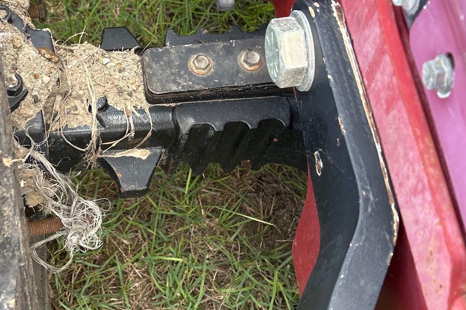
**Question:** Please verify whether the lens is less than 40 centimetres from the zinc-plated bolt at (290, 51). Write 1 for yes and 0 for no.
**Answer:** 0

**Question:** Please verify whether the lens is less than 200 centimetres from the point at (249, 124). Write 1 for yes and 0 for no.
**Answer:** 1

**Question:** Please verify whether the lens is less than 50 centimetres from the point at (181, 111). Write 1 for yes and 0 for no.
**Answer:** 0

**Question:** Please verify whether the lens is less than 60 centimetres from the point at (104, 150). Write 1 for yes and 0 for no.
**Answer:** 0

**Question:** Please verify whether the lens is less than 90 centimetres from the point at (153, 12). Write 1 for yes and 0 for no.
**Answer:** 0

